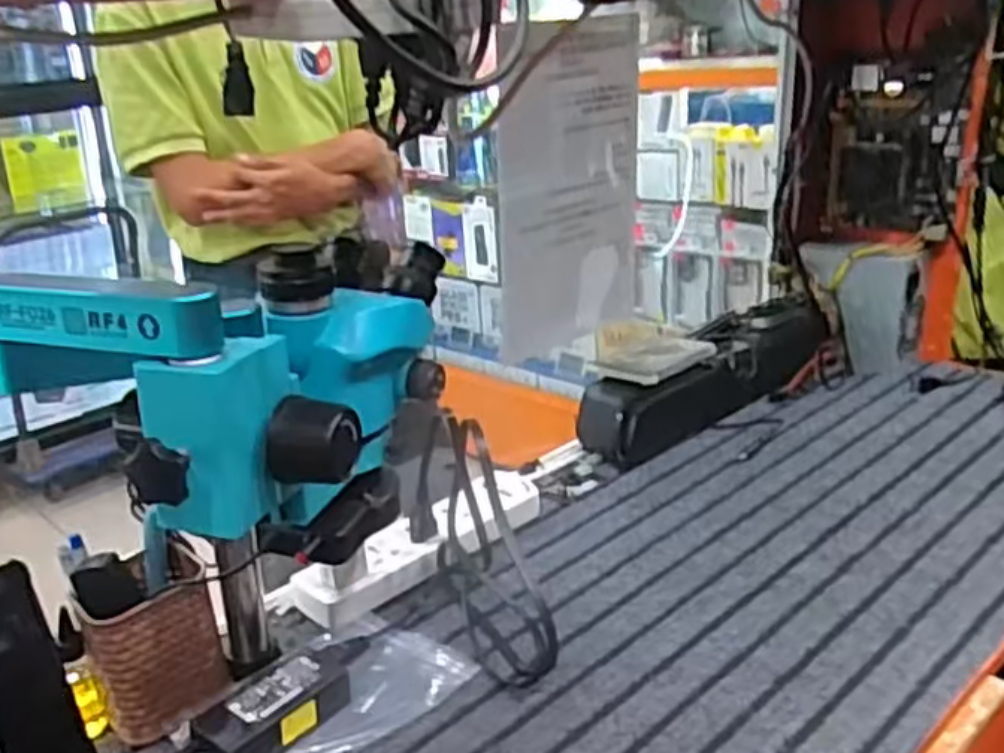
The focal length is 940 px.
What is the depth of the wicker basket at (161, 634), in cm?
67.9
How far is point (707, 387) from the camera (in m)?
1.060
